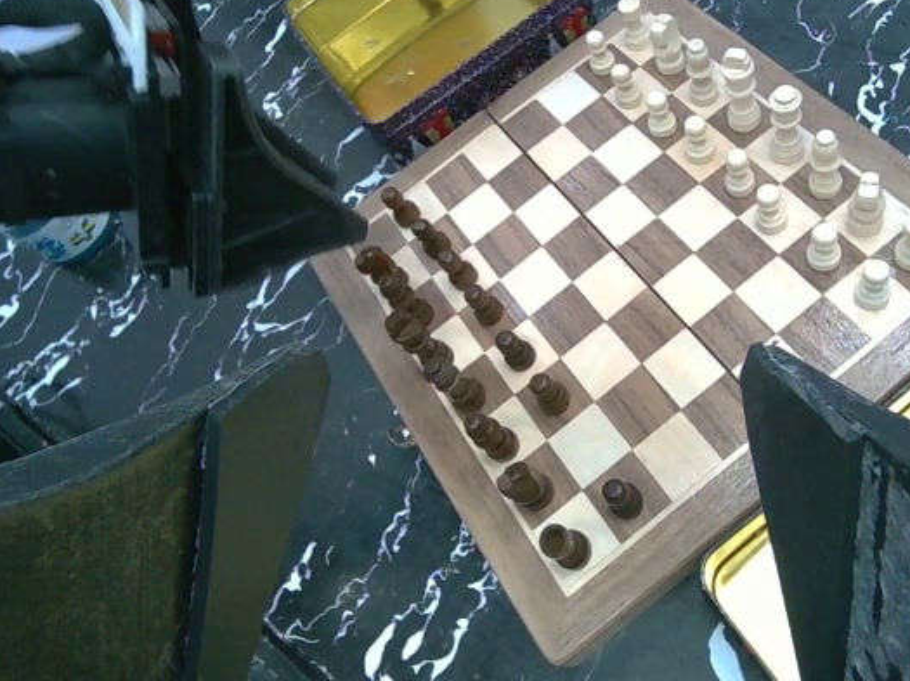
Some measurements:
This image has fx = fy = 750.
In the photo, the dark pawn seen at <487, 434> is found to the left of the gripper.
Ignoring sideways offset, the dark pawn seen at <487, 434> is ahead of the fingertips along the gripper's axis by 0.08 m.
Relative to the end effector, the board seen at <630, 265> falls on the right.
